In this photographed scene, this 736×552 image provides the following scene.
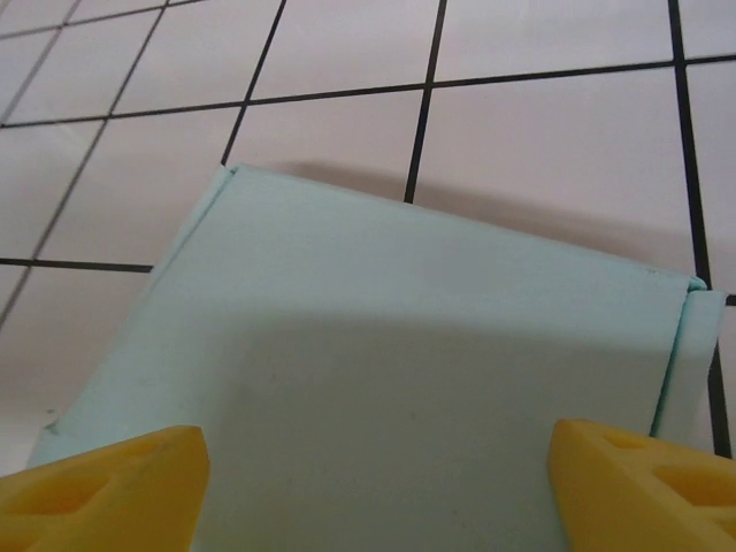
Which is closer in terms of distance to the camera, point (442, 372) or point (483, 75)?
point (442, 372)

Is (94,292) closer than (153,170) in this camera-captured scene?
Yes

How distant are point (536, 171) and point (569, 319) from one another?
0.273 ft

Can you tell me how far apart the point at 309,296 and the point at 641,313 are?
8.6 cm

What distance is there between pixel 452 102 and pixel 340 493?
0.544ft

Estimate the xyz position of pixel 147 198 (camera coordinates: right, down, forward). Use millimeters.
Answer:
(-114, -43, 233)

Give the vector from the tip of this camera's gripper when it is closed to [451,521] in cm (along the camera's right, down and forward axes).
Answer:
(1.6, 1.8, 0.6)

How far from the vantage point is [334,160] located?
8.15 inches

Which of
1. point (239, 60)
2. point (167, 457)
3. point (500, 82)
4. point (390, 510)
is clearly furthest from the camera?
point (239, 60)

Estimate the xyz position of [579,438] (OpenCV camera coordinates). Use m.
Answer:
(0.038, 0.029, 0.082)

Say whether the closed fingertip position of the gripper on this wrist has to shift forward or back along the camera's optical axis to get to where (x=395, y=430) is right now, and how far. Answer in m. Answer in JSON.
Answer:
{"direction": "forward", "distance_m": 0.018}

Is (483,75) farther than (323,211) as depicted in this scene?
Yes

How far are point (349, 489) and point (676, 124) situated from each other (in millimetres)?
170

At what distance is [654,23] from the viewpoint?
0.615ft

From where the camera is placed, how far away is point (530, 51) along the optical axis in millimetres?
201

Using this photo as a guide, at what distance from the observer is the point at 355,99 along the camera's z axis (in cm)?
21.9

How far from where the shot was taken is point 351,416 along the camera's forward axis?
115mm

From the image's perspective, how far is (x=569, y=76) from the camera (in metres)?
0.191

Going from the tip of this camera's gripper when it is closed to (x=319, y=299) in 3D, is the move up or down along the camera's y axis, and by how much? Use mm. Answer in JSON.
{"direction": "up", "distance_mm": 29}

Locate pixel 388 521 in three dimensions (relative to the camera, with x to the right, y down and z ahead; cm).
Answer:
(0.5, 5.5, 10.2)

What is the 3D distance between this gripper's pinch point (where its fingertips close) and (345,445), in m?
0.021

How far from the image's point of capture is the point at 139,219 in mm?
228

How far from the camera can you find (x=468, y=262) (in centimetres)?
12.6

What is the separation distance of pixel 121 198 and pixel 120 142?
0.148 feet

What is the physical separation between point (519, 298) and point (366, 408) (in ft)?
0.158

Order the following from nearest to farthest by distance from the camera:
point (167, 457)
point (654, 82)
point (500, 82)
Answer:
1. point (167, 457)
2. point (654, 82)
3. point (500, 82)

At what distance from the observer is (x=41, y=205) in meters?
0.258
